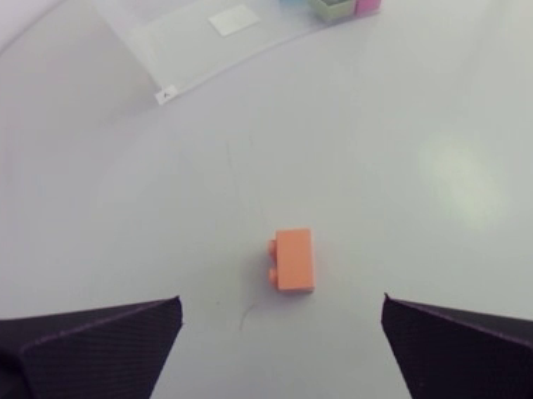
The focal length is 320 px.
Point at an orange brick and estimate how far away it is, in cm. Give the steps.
Location: (294, 260)
Endpoints: (291, 229), (291, 291)
Span in pixels = 291 - 229 = 62 px
Real span ≈ 3.3 cm
Depth = focal length × real span / span in pixels = 320 × 3.3 / 62 = 17.0 cm
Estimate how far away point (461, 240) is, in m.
0.189
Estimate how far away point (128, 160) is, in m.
0.227
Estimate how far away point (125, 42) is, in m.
0.274
